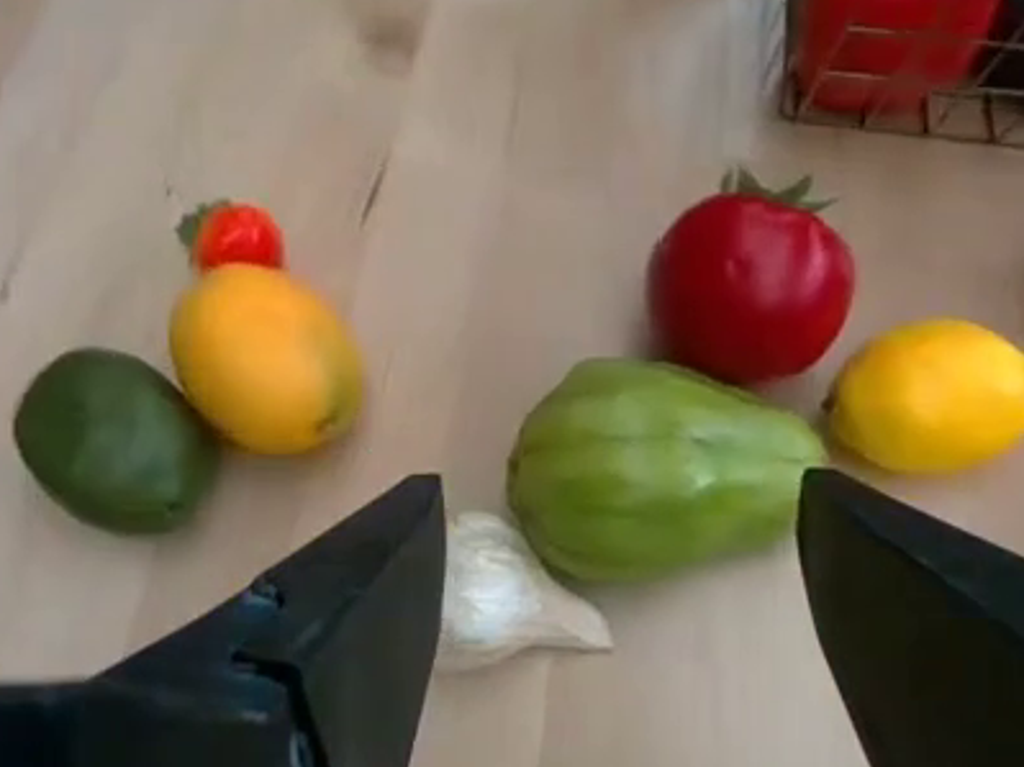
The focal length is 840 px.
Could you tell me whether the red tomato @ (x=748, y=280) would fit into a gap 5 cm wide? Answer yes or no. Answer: No
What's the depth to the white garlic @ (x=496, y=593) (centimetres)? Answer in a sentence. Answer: The z-distance from the camera to the white garlic @ (x=496, y=593) is 24.4 cm.
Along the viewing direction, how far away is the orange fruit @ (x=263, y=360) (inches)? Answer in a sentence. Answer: The orange fruit @ (x=263, y=360) sits 10.4 in from the camera.
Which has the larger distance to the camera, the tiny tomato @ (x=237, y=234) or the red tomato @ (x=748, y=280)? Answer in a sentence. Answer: Between the tiny tomato @ (x=237, y=234) and the red tomato @ (x=748, y=280), the object deeper in the scene is the tiny tomato.
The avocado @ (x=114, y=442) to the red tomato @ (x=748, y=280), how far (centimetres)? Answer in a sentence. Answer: Measured point to point, the avocado @ (x=114, y=442) and the red tomato @ (x=748, y=280) are 20.6 cm apart.
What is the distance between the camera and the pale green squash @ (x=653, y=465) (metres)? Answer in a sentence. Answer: In this image, the depth of the pale green squash @ (x=653, y=465) is roughly 0.244 m.
